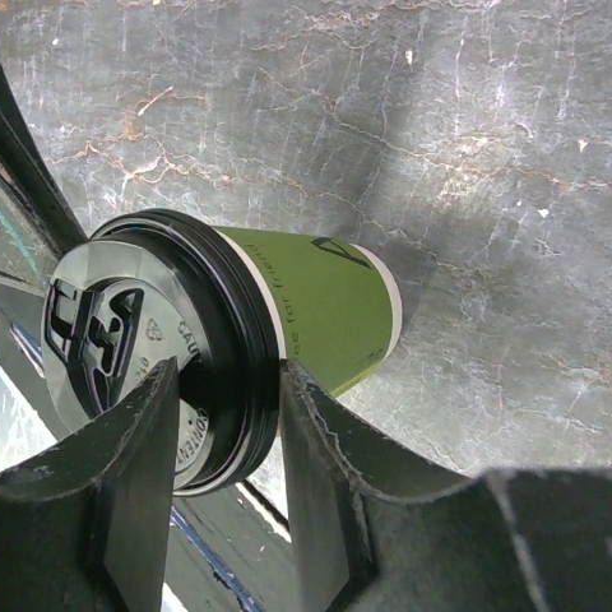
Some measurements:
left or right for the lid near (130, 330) Relative to the gripper, the lid near (130, 330) is on the left.
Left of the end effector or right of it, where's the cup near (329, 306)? Horizontally, the cup near (329, 306) is offset from the gripper to the right.
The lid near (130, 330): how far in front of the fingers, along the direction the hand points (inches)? Along the tool axis, the lid near (130, 330) sits beyond the tool tip by 0.5 in.
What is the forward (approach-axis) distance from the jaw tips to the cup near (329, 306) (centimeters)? In the pointing direction, the distance still to close between the jaws and the cup near (329, 306) is 3.3 cm.
